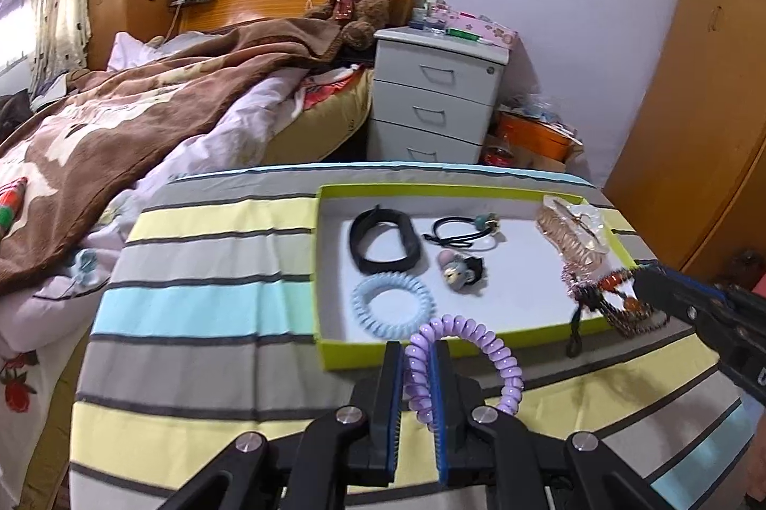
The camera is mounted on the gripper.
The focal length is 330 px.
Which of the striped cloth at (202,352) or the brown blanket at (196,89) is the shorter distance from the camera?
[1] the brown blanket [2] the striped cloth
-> [2]
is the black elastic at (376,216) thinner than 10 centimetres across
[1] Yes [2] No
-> [1]
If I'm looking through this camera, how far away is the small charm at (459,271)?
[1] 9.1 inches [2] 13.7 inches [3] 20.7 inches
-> [1]
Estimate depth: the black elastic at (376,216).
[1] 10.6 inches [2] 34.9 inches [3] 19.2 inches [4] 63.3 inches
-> [1]
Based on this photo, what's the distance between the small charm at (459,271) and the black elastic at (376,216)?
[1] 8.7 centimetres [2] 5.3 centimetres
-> [1]
